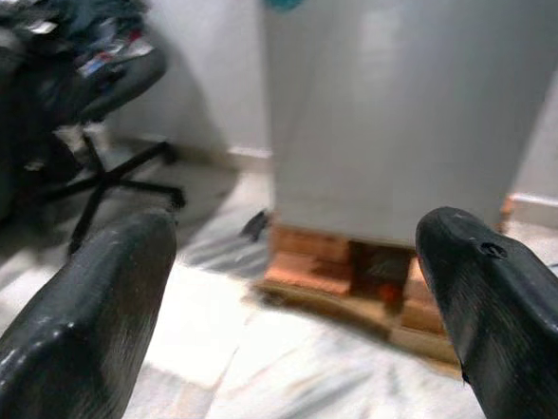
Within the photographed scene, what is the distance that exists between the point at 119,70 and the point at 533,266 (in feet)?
3.660

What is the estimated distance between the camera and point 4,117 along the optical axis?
0.843 m

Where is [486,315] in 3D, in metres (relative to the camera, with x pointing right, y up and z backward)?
(0.039, -0.020, -0.072)

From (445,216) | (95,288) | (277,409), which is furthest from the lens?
(277,409)

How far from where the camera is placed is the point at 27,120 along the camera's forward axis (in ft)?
2.818

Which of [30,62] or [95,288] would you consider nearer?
[95,288]

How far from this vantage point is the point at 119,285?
0.066 m

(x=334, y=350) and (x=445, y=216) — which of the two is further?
(x=334, y=350)

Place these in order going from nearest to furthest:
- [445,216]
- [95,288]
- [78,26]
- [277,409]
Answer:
[95,288] < [445,216] < [277,409] < [78,26]

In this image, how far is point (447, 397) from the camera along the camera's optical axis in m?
0.777

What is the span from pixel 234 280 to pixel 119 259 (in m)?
0.990

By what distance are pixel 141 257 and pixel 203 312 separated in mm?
942

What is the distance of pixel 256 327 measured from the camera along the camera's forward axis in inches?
36.39

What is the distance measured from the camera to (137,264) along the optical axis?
7.3cm

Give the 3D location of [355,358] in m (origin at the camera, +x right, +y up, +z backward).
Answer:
(0.169, -0.331, -0.849)

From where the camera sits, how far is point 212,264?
1089 millimetres

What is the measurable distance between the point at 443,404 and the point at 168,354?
0.604 meters

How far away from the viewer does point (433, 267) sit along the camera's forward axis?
9.3cm

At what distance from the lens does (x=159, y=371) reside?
2.825 ft

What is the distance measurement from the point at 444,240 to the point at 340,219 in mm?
784

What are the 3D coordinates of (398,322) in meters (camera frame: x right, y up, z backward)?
(0.268, -0.255, -0.865)

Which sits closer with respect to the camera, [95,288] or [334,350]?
[95,288]

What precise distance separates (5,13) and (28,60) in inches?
4.72
